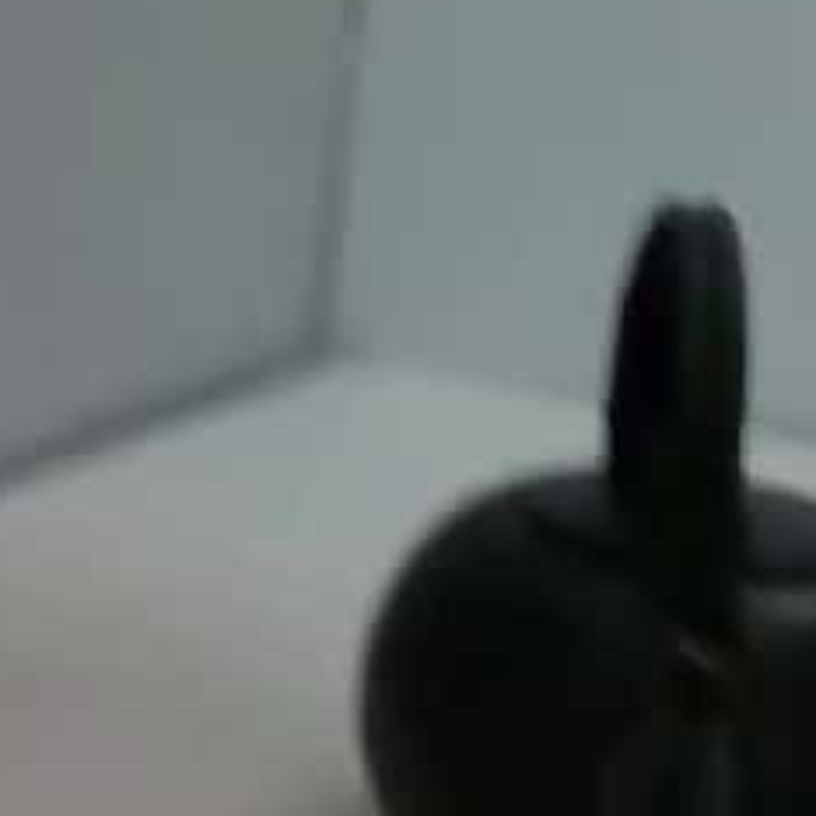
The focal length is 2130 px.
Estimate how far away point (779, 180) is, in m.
0.859
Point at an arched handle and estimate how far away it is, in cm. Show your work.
Position in the image: (681, 334)
Edges: (671, 617), (682, 204)
Apparent size = √((682 - 671)² + (617 - 204)²) = 413 px
Real size ≈ 8.5 cm
Distance from the camera = focal length × real size / apparent size = 2130 × 8.5 / 413 = 43.8 cm
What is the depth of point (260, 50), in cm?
83.7
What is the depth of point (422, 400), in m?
0.864
